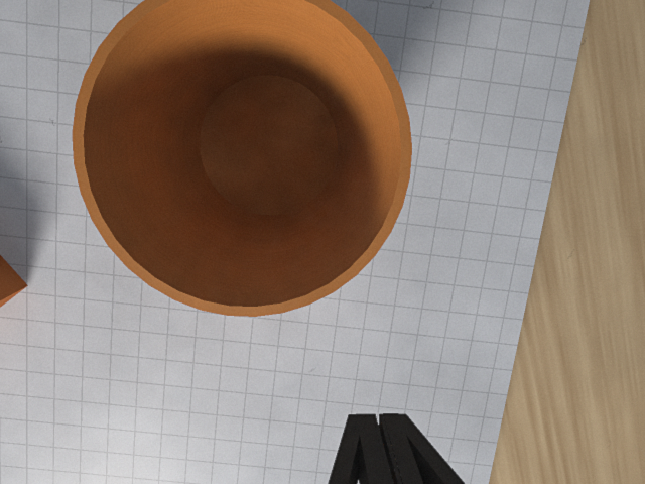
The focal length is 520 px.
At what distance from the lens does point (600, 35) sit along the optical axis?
0.712ft

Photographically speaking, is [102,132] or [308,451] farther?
[308,451]

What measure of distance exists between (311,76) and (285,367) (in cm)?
13.1

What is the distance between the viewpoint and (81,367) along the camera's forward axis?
0.242 m

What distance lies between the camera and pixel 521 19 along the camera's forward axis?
21.3cm

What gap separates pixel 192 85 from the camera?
18.7 cm

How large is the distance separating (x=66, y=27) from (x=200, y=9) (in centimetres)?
10.2

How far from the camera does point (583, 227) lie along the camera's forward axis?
0.234 m

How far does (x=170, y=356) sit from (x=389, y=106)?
0.161m

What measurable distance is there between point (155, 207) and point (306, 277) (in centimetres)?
5.6

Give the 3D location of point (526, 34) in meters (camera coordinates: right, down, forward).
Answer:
(0.084, -0.086, 0.215)

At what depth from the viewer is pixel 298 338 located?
0.241 m

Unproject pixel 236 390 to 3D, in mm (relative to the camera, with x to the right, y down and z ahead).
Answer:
(-41, 70, 246)

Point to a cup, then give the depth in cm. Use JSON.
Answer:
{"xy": [242, 150], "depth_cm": 21.9}

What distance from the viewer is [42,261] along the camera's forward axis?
0.232m

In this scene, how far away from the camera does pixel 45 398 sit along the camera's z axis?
0.805 ft

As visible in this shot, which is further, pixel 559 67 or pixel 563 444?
pixel 563 444

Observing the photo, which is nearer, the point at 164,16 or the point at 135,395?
the point at 164,16
